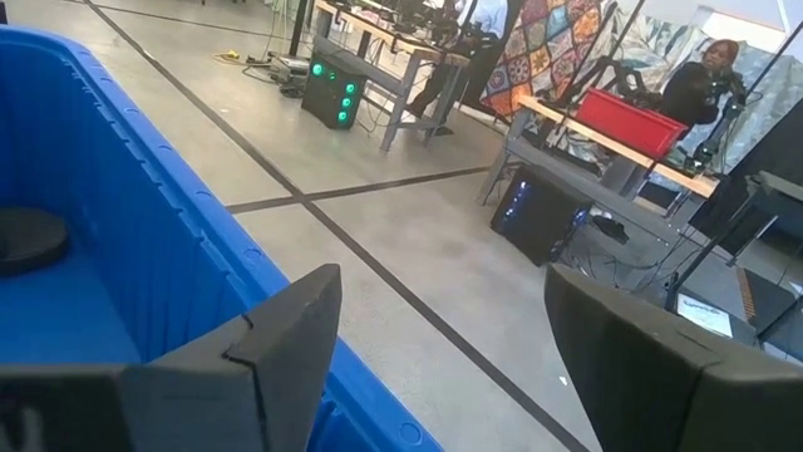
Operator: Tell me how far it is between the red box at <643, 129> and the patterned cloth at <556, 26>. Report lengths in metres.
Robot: around 2.898 m
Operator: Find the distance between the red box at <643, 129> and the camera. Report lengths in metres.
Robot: around 2.284 m
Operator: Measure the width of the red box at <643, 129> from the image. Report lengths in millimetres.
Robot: around 204 mm
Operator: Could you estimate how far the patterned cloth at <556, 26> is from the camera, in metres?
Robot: around 4.580 m
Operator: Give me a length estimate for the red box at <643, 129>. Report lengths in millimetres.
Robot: around 563 mm
